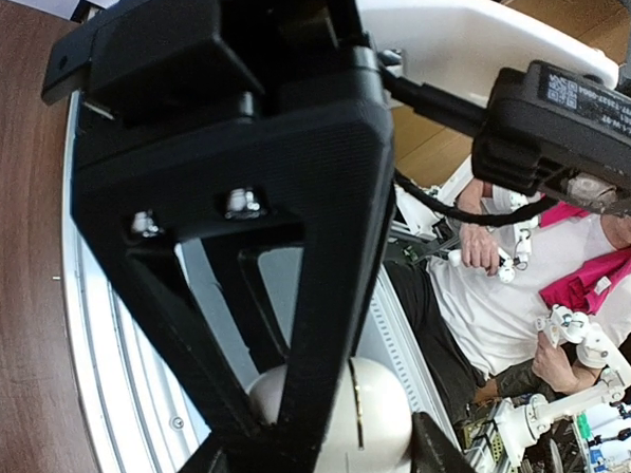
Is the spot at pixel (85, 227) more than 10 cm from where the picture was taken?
No
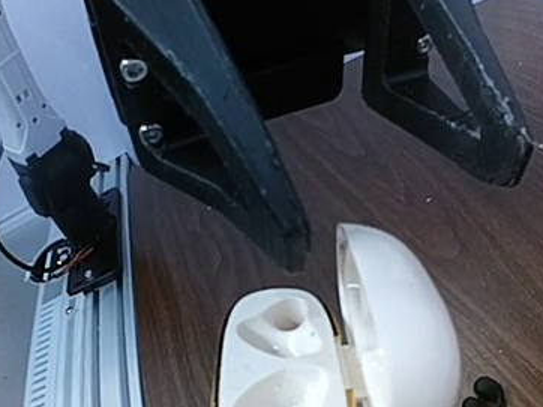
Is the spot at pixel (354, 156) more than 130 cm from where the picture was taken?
No
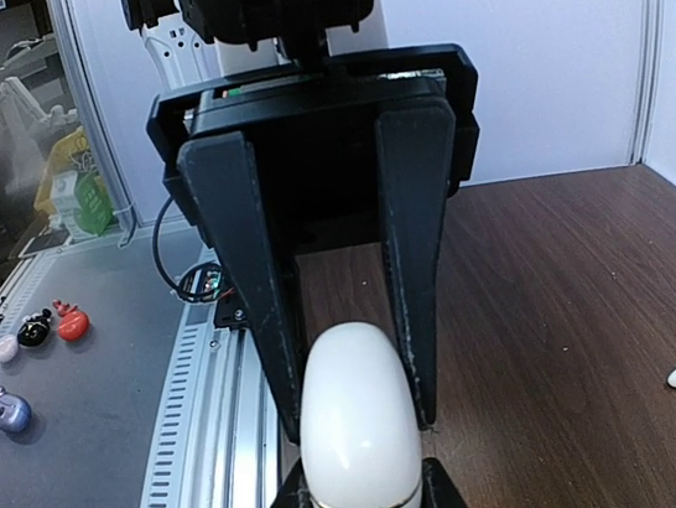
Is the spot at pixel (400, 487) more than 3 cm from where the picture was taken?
Yes
